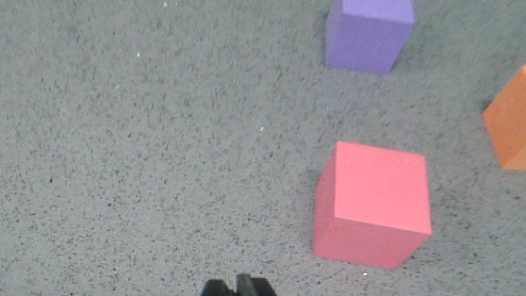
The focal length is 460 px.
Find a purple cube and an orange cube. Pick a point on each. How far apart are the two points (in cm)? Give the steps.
Purple cube: at (369, 33), depth ≈ 40.2 cm
Orange cube: at (515, 118), depth ≈ 37.9 cm
Offset in the image plane ≈ 13.6 cm
Depth offset = 40.2 - 37.9 = 2.3 cm
Straight-line distance = √(offset in the image plane² + depth offset²) = √(13.6² + 2.3²) = 13.8 cm
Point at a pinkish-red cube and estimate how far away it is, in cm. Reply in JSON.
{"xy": [373, 202], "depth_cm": 29.2}
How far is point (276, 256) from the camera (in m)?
0.333
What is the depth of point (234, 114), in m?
0.397
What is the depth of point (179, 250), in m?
0.329
